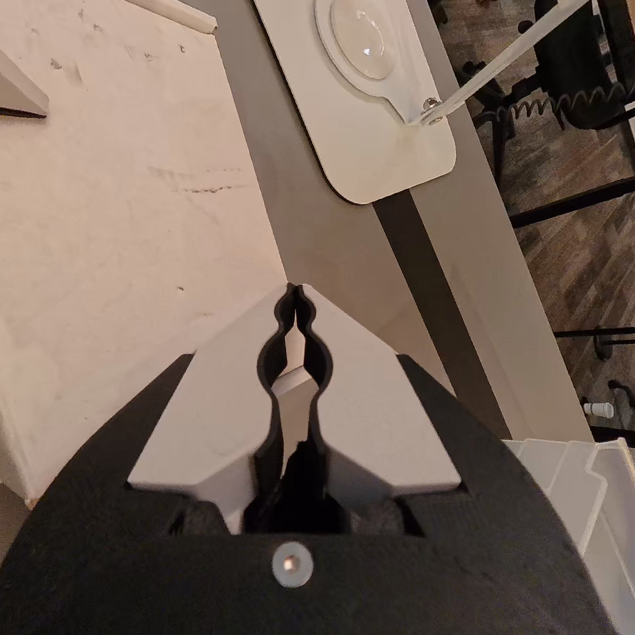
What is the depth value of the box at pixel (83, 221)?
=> That's 9.6 centimeters.
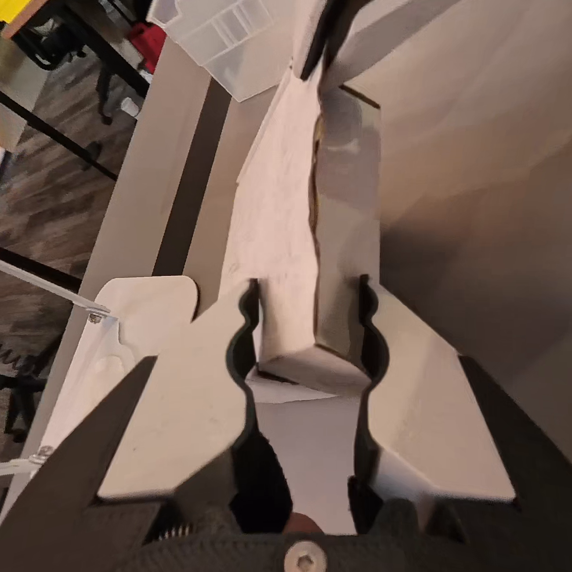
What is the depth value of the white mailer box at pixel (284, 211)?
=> That's 13.0 centimeters.
